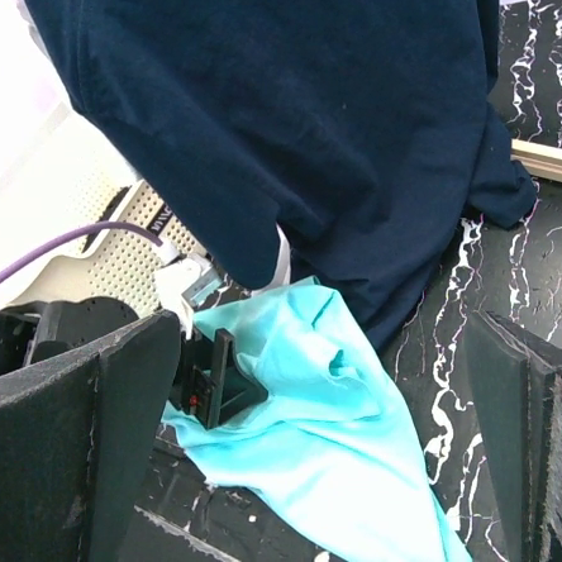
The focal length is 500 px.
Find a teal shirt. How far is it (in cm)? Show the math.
Position in the image: (324, 462)
Edge pixels: (249, 489), (402, 395)
Size in the image = sqrt((402 - 249)^2 + (489 - 395)^2) = 180 px
Real size ≈ 17.7 cm
Distance from the camera = focal length * real size / size in the image = 500 * 17.7 / 180 = 49.2 cm
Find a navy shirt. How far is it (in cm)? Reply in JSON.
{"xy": [286, 106], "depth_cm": 42.0}
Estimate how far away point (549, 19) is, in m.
0.665
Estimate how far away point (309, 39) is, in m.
0.412
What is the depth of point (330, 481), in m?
0.465
